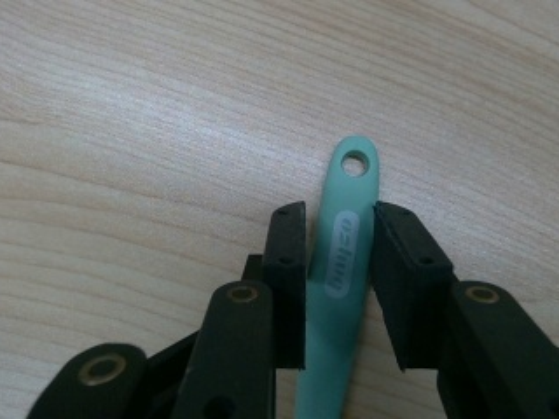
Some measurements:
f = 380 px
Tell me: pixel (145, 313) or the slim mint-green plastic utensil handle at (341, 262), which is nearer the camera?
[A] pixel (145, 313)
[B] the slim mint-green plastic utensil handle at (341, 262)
B
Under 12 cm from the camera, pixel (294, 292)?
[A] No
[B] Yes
B
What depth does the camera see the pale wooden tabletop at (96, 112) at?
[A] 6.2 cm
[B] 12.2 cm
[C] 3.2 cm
B
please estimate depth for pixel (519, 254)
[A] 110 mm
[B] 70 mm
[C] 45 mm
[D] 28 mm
A
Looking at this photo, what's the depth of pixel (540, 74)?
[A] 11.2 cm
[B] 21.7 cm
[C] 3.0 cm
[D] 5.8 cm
A
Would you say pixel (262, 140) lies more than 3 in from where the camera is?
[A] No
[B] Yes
B
